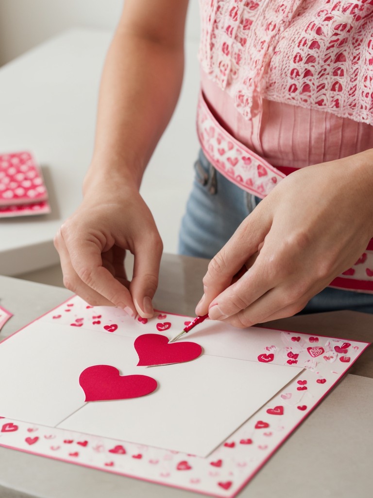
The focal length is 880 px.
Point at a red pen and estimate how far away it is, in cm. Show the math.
Pixel: (190, 327)
Opposite edges: (168, 343), (208, 313)
Span in the image = √((208 − 168)² + (343 − 313)²) = 50 px
True span ≈ 5.2 cm
Depth = focal length × true span ÷ span in the image = 880 × 5.2 ÷ 50 = 91.5 cm
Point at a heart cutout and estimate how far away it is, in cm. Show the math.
Pixel: (114, 384)
Opposite edges: (79, 382), (156, 387)
Span in the image = √((156 − 79)² + (387 − 382)²) = 77 px
True span ≈ 7.3 cm
Depth = focal length × true span ÷ span in the image = 880 × 7.3 ÷ 77 = 83.4 cm
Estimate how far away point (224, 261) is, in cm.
88.9
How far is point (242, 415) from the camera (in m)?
0.79
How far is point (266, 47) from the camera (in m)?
0.96
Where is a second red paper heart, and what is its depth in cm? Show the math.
Pixel: (164, 350)
Opposite edges: (135, 348), (201, 352)
Span in the image = √((201 − 135)² + (352 − 348)²) = 66 px
True span ≈ 6.7 cm
Depth = focal length × true span ÷ span in the image = 880 × 6.7 ÷ 66 = 89.3 cm
